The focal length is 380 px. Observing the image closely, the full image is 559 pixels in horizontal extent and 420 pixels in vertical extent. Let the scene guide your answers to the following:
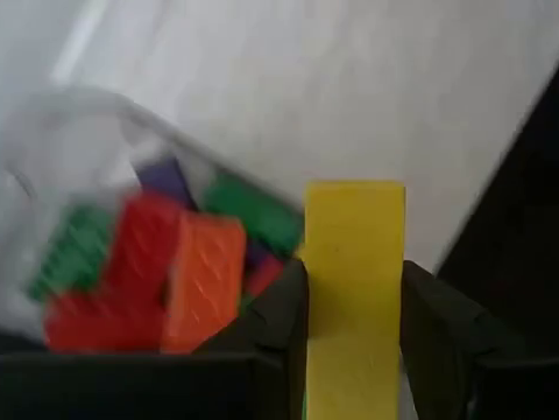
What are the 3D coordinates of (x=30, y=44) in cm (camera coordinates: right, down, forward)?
(-14.2, -9.5, 22.5)

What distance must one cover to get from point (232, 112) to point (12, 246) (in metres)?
0.16

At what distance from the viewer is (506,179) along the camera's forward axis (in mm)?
304

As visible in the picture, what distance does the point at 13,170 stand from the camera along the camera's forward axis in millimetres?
235

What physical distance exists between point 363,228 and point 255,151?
0.581 ft

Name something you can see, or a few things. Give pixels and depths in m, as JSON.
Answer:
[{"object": "yellow block", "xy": [354, 293], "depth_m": 0.095}]

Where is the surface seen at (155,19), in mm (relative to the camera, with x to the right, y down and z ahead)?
(-75, -116, 235)

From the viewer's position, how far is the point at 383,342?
0.311 ft

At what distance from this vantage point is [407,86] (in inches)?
10.83

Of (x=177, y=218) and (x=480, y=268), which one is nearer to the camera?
(x=177, y=218)

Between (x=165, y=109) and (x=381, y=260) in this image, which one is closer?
(x=381, y=260)

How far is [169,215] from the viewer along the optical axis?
0.21m

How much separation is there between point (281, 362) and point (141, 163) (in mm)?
203

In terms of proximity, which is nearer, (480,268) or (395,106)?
(395,106)

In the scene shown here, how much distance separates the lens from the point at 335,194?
0.10 metres

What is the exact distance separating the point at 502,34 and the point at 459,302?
0.29 m

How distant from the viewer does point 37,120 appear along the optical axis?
23.3 centimetres

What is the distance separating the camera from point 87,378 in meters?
0.04
